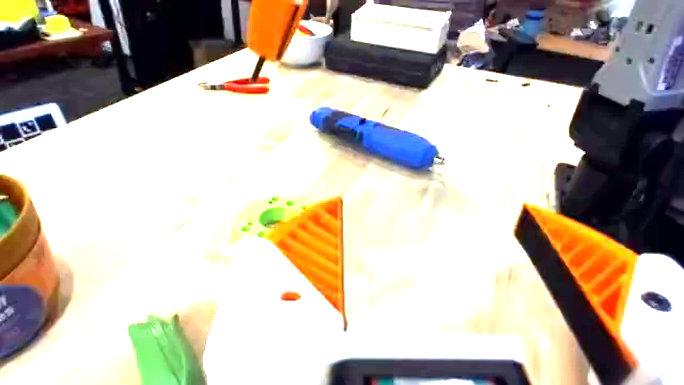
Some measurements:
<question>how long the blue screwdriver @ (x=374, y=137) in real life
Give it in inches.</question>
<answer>Approximately 8.5 in.</answer>
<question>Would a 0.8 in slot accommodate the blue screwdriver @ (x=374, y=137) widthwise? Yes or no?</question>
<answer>No</answer>
